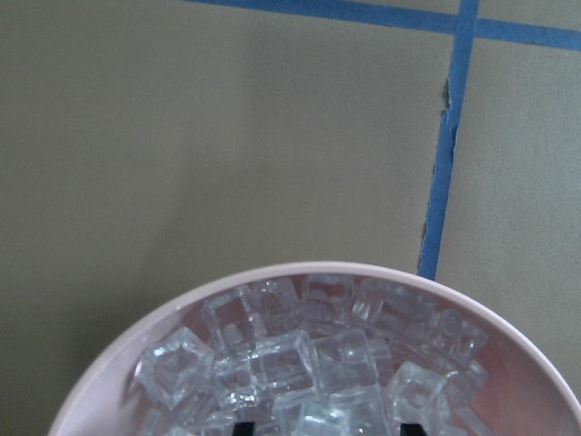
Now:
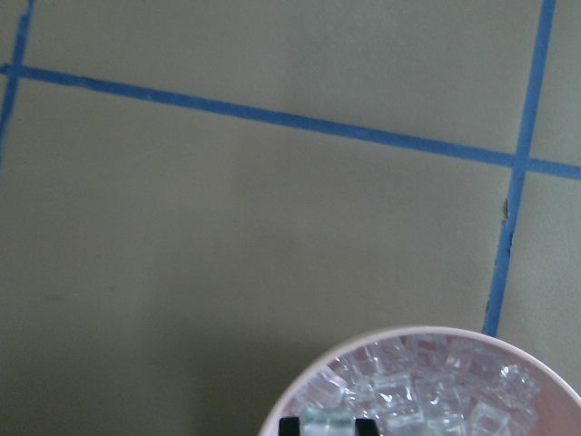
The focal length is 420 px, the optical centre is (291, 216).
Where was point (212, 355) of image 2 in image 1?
[60, 323]
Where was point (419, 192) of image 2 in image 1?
[326, 76]
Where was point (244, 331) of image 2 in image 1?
[99, 289]
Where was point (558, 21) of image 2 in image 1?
out of view
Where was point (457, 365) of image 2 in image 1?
[365, 315]
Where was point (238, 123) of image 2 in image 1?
out of view
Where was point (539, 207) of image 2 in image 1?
[492, 88]
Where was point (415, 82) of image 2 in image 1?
out of view
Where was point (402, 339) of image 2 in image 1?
[295, 282]
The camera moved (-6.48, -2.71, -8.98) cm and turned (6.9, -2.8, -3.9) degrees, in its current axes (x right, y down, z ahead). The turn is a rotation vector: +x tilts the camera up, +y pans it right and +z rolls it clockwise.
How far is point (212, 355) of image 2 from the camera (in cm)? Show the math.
Same point in image 1: (60, 323)
Lens distortion: small
Without the rotation = (60, 323) rotated by (-6.9, 2.8, 3.9) degrees = (70, 359)
Shift in x = 70 - 212 = -142 px
Pixels from centre = 70 - 291 = -221 px
Depth = (focal length * move right - pixels from centre * move ahead) / shift = (420 * (-6.48) - (-221) * (-8.98)) / (-142) = (-2721.6 - 1984.58) / (-142) = -4706.18 / (-142) = 33.1 cm
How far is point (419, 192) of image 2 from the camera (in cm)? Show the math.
Same point in image 1: (326, 76)
Lens distortion: small
Without the rotation = (326, 76) rotated by (-6.9, 2.8, 3.9) degrees = (353, 133)
Shift in x = 353 - 419 = -66 px
Pixels from centre = 353 - 291 = 62 px
Depth = (focal length * move right - pixels from centre * move ahead) / shift = (420 * (-6.48) - 62 * (-8.98)) / (-66) = (-2721.6 - (-556.76)) / (-66) = -2164.84 / (-66) = 32.8 cm
